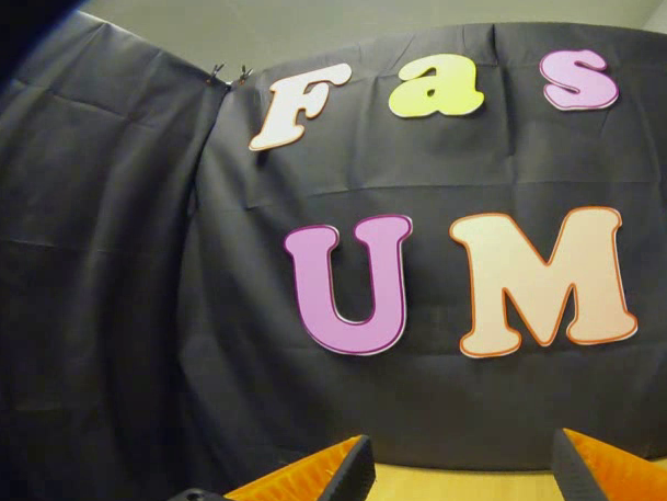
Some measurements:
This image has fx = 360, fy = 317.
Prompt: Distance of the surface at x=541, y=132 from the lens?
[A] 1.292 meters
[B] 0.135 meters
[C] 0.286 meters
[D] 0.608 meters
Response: D

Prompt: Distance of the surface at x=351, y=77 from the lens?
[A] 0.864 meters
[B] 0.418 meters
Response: A

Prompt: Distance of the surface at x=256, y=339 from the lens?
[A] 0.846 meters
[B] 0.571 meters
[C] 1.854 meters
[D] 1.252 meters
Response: A

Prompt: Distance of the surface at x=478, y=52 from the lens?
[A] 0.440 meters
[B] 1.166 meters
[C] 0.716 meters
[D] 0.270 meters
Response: C

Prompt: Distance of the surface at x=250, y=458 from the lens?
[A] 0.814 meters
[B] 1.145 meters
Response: A

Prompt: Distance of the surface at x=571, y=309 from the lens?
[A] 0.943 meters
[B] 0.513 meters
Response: B

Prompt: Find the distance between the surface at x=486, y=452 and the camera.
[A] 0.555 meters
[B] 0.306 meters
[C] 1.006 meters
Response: A

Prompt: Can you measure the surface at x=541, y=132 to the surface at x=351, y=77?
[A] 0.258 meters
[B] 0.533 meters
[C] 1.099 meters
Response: B

